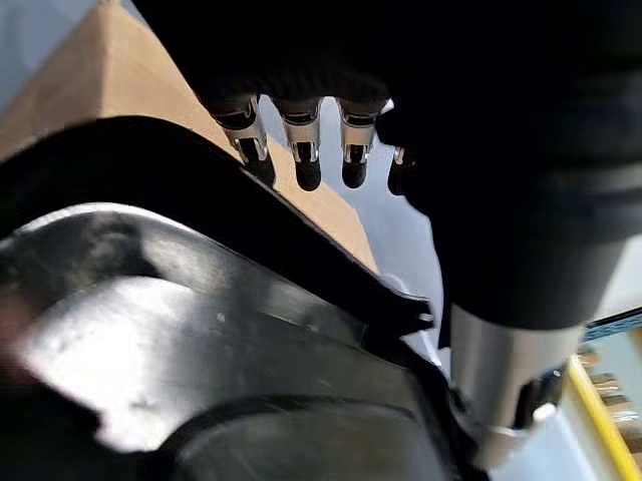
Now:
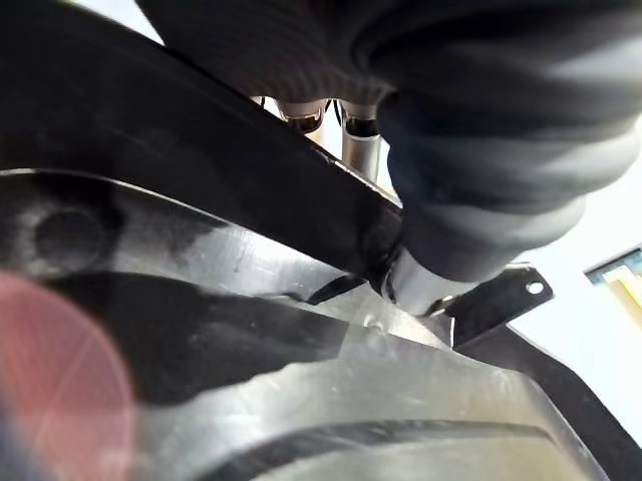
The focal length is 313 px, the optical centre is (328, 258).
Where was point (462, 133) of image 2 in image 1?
on the gripper
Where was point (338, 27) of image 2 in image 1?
on the gripper
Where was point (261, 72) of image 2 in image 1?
on the gripper
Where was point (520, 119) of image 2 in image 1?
on the gripper
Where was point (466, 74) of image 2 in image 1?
on the gripper
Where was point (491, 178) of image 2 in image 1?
on the gripper
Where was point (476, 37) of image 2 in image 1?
on the gripper
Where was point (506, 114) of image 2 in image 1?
on the gripper
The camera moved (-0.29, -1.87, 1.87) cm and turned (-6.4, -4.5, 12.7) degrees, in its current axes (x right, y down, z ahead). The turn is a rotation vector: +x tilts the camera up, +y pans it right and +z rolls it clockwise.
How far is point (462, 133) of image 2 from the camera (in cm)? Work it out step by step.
Same point in image 1: it moves with the camera, so can't triangulate
Depth ≈ 5.9 cm
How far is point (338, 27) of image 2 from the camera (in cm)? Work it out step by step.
Same point in image 1: it moves with the camera, so can't triangulate
Depth ≈ 5.8 cm
